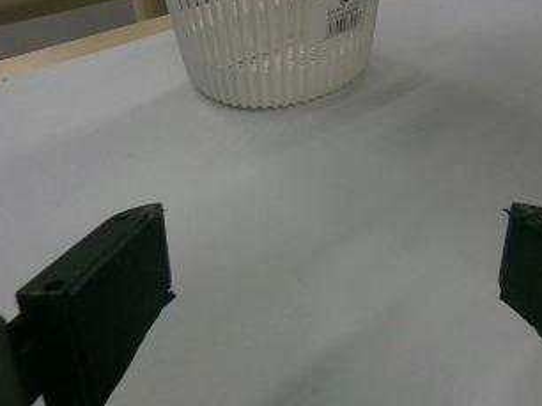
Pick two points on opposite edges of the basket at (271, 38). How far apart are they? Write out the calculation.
True size ~ 13.3 cm
Opposite edges: (179, 44), (371, 44)
Apparent size = 371 - 179 = 192 px
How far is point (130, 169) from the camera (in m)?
0.235
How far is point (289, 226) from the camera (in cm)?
20.2
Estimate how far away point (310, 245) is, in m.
0.193
